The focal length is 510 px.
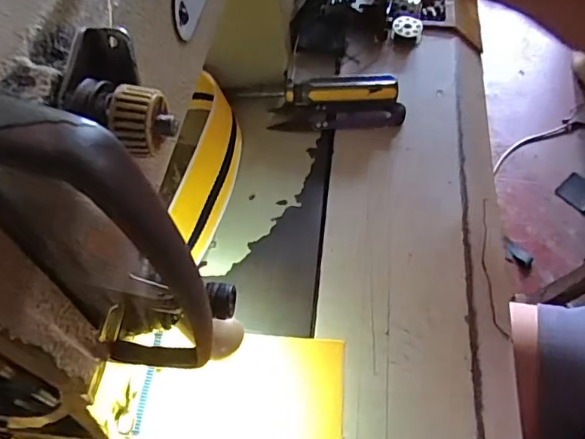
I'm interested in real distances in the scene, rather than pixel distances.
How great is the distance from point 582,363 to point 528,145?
3.519 feet

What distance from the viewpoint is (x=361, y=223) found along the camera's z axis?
0.346 m

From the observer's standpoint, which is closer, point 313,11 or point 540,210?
point 313,11

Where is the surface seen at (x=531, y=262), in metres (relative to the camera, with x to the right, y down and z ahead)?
(0.565, 0.101, 1.184)

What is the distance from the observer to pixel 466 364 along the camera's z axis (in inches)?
11.23

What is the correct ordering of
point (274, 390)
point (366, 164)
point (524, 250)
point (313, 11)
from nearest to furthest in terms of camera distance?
point (274, 390) → point (366, 164) → point (313, 11) → point (524, 250)

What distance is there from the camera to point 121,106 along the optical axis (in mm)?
103

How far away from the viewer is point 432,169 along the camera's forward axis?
36.4 cm

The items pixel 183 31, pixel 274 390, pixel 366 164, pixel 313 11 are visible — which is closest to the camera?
pixel 183 31

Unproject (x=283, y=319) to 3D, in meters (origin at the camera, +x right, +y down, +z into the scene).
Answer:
(-0.004, 0.059, 0.302)

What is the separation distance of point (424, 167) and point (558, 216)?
3.477ft

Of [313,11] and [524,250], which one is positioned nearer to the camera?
[313,11]

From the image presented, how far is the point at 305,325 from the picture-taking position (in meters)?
0.300

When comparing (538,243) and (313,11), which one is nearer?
(313,11)

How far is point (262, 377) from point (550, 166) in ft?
4.242

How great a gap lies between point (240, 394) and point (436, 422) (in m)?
0.107

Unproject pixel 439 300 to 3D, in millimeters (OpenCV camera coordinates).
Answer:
(89, 49, 306)

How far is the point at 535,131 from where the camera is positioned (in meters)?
1.418

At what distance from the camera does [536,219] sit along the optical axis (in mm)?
1254

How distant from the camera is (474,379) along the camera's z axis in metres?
0.282

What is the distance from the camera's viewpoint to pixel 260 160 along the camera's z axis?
1.230ft

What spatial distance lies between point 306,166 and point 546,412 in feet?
0.990

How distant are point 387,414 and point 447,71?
0.941 ft
